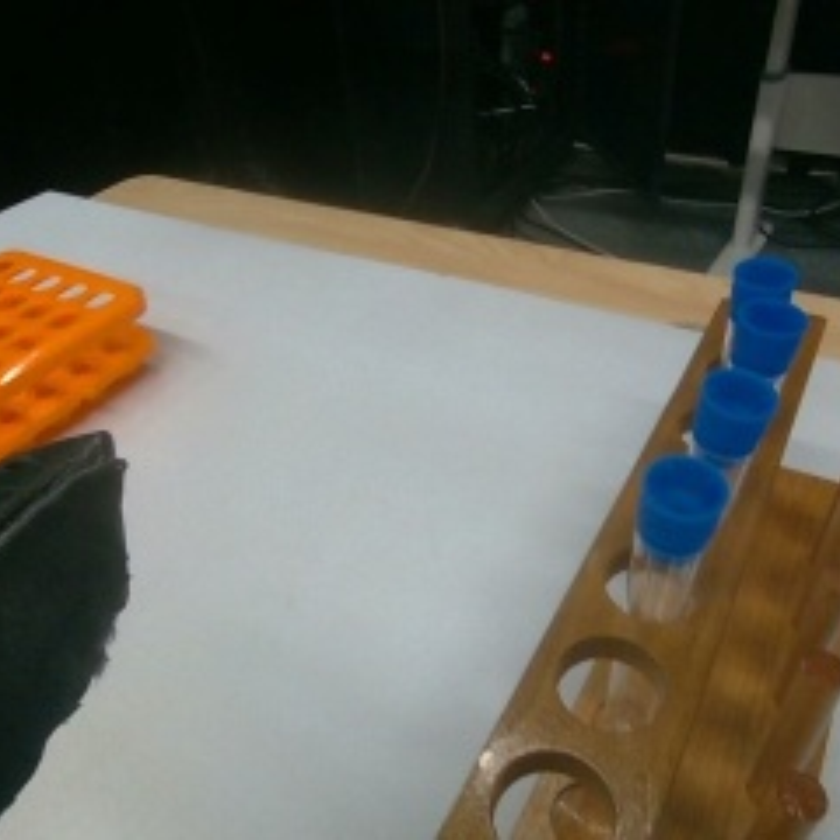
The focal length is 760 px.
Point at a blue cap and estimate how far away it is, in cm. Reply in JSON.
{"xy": [687, 491], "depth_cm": 15.3}
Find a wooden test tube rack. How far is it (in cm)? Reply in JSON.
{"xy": [708, 771], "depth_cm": 21.2}
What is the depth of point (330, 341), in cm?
43.1
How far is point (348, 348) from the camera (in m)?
0.42
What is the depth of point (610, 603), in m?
0.17
